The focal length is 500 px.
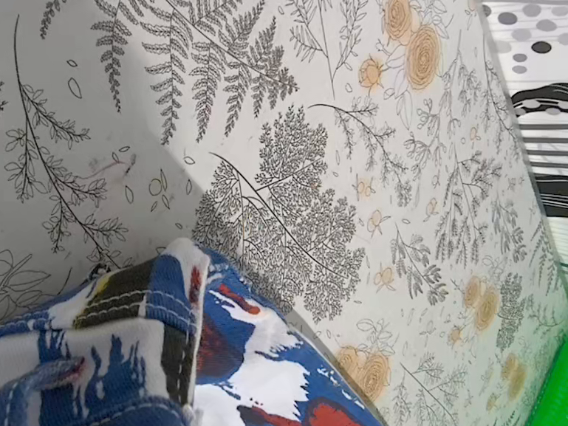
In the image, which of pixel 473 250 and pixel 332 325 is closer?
pixel 332 325

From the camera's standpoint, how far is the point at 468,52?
420mm

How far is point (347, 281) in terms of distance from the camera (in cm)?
36.8

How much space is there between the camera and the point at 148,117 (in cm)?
21.8

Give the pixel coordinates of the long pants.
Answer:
[51, 420]

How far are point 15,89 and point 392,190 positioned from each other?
0.908 feet

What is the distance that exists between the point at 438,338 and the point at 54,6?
421mm

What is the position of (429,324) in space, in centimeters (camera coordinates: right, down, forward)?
(11.3, 8.5, 47.2)

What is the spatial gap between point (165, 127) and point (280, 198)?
0.303 feet

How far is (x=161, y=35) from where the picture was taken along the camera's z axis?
0.213 m

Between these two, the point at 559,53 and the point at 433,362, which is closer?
the point at 559,53

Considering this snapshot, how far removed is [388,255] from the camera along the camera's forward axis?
399 mm

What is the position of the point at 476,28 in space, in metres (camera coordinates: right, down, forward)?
(0.140, -0.134, 0.423)

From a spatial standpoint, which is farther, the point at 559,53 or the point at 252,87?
the point at 559,53

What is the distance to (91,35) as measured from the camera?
7.38 inches

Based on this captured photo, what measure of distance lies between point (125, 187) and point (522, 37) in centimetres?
35.8

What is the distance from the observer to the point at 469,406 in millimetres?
576

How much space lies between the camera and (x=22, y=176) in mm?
179
